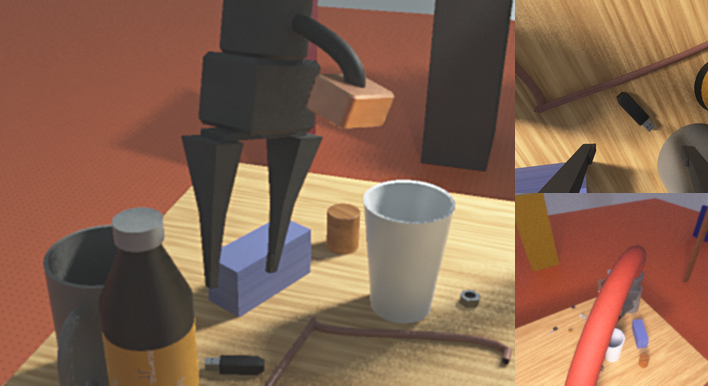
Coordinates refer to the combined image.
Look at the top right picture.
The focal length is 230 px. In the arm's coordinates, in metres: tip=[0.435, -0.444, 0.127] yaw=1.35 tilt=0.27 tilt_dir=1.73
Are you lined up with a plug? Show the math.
Plug: pixel (635, 110)
Spot straight below the gripper: (619, 115)
Gap right in the picture ≈ 0.013 m
Gap up in the picture ≈ 0.007 m
Picture right, in the arm's axes = (cos(yaw), sin(yaw)) = (cos(1.35), sin(1.35)) = (0.219, 0.976)
Picture up, in the arm's axes = (-sin(yaw), cos(yaw)) = (-0.976, 0.219)
Move = gap right × picture right + gap up × picture up = 0.013 × (0.219, 0.976) + 0.007 × (-0.976, 0.219) = (-0.004, 0.014) m
New position = tip + move = (0.435, -0.444) + (-0.004, 0.014) = (0.431, -0.430) m
Distance to move = √((-0.004)² + 0.014²) = 0.015 m
Lined up (within 0.02 m)? 0.015 < 0.02, so yes
